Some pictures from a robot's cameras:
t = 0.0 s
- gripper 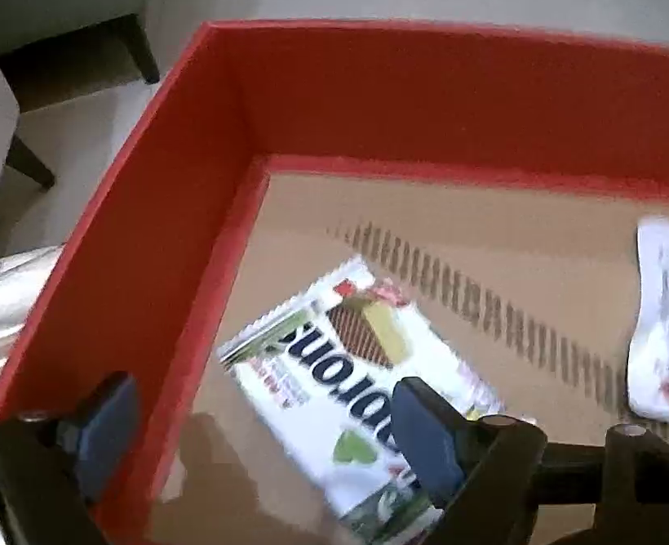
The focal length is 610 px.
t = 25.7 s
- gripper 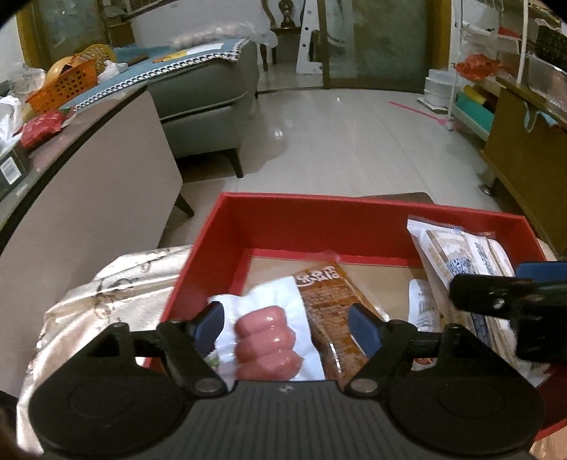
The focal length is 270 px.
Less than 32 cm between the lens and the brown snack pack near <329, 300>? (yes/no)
Yes
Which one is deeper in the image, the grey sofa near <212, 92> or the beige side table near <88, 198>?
The grey sofa
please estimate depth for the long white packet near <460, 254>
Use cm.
14.9 cm
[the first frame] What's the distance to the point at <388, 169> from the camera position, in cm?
24.8 cm
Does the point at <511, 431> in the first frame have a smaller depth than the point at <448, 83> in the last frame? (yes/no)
Yes
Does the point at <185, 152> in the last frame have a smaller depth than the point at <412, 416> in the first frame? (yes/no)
No
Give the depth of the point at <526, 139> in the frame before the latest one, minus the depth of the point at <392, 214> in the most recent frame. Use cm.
3.1 cm
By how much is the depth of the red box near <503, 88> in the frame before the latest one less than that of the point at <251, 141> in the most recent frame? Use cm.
77.4 cm
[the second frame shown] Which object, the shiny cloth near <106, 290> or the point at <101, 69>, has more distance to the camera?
The point at <101, 69>
